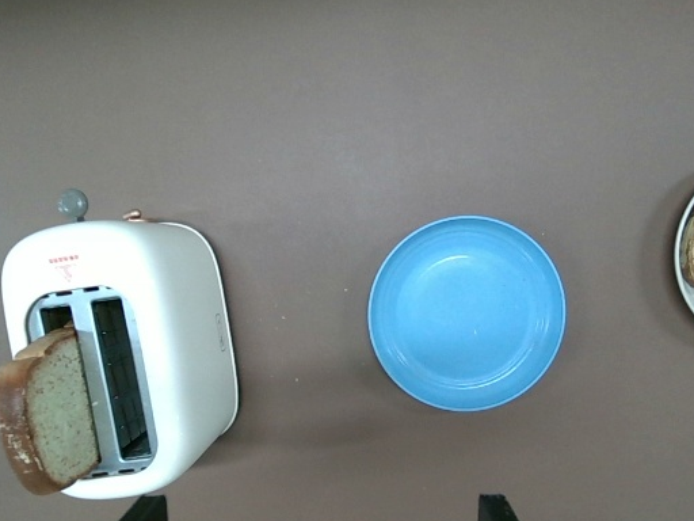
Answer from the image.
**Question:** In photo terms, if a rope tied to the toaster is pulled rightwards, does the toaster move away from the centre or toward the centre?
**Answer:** Toward the centre.

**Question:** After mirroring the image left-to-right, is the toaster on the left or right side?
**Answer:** Right.

